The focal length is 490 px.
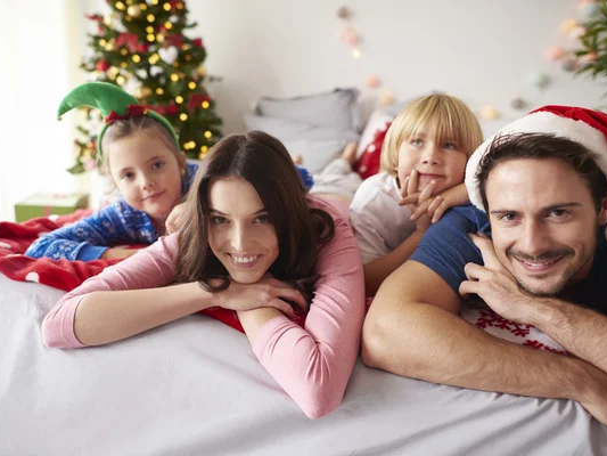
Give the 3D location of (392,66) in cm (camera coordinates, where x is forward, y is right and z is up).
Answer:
(353, 63, 115)

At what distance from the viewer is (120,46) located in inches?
124

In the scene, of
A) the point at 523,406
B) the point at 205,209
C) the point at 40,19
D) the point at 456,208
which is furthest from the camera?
the point at 40,19

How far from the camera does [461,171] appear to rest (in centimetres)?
161

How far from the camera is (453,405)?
1.04 metres

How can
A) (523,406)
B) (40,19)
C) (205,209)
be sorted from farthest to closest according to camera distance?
(40,19), (205,209), (523,406)

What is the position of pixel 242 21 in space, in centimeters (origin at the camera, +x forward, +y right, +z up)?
(371, -46, 155)

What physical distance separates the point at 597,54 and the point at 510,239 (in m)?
2.52

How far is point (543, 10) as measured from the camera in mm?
3180

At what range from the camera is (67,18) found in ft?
11.6

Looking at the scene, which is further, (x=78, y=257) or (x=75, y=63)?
(x=75, y=63)

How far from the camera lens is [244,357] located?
1.13 m

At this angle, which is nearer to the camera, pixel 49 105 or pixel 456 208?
pixel 456 208

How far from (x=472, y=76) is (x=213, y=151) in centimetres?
271

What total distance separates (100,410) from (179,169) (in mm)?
1029

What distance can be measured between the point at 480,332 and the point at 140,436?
2.49 feet

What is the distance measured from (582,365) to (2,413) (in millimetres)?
1240

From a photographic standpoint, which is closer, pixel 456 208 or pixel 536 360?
pixel 536 360

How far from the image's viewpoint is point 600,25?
120 inches

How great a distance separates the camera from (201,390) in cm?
107

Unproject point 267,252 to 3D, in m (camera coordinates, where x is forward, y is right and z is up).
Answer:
(1.24, -0.09, -0.06)

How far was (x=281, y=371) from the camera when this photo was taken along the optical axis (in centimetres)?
103

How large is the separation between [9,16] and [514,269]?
3450 millimetres
